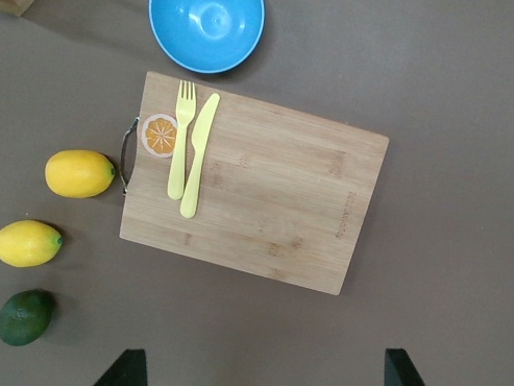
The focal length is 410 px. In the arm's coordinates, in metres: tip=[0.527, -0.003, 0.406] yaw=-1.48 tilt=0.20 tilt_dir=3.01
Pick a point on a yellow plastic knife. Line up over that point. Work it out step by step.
Yellow plastic knife: pixel (203, 122)
Going straight down, the gripper lands at: (296, 168)
Gap right in the picture ~ -0.121 m
Gap up in the picture ~ 0.064 m
Picture right, in the arm's axes = (cos(yaw), sin(yaw)) = (cos(-1.48), sin(-1.48)) = (0.091, -0.996)
Picture up, in the arm's axes = (-sin(yaw), cos(yaw)) = (0.996, 0.091)
Move = gap right * picture right + gap up * picture up = -0.121 * (0.091, -0.996) + 0.064 * (0.996, 0.091) = (0.053, 0.126) m
Target = tip + move = (0.527, -0.003) + (0.053, 0.126) = (0.580, 0.123) m
Length of the move = sqrt(0.053**2 + 0.126**2) = 0.137 m
Lined up before moving (within 0.02 m)? 0.137 >= 0.02, so no
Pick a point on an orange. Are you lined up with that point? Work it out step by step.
Orange: pixel (160, 126)
Going straight down, the gripper lands at: (296, 168)
Gap right in the picture ~ -0.180 m
Gap up in the picture ~ 0.061 m
Picture right, in the arm's axes = (cos(yaw), sin(yaw)) = (cos(-1.48), sin(-1.48)) = (0.091, -0.996)
Picture up, in the arm's axes = (-sin(yaw), cos(yaw)) = (0.996, 0.091)
Move = gap right * picture right + gap up * picture up = -0.180 * (0.091, -0.996) + 0.061 * (0.996, 0.091) = (0.044, 0.185) m
Target = tip + move = (0.527, -0.003) + (0.044, 0.185) = (0.571, 0.182) m
Length of the move = sqrt(0.044**2 + 0.185**2) = 0.190 m
Lined up (within 0.02 m)? 0.190 >= 0.02, so no
